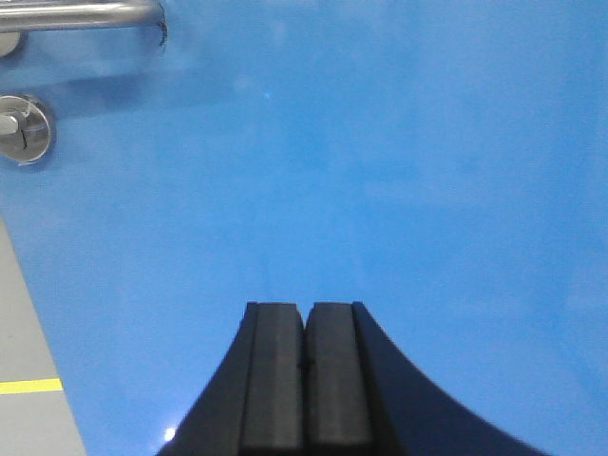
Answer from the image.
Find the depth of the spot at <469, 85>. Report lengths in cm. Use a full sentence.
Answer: The spot at <469, 85> lies at roughly 38.5 cm from the camera.
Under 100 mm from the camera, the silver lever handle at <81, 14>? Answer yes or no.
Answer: no
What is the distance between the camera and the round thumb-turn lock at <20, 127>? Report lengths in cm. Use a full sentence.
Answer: Relative to the camera, the round thumb-turn lock at <20, 127> sits at a depth of 37.7 cm.
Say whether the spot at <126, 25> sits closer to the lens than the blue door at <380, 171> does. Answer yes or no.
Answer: yes
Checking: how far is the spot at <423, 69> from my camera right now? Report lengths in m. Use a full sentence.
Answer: The range from the camera to the spot at <423, 69> is 0.380 m.
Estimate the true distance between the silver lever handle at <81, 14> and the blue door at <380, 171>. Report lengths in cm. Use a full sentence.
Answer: The vector from the silver lever handle at <81, 14> to the blue door at <380, 171> has a length of 25.5 cm.
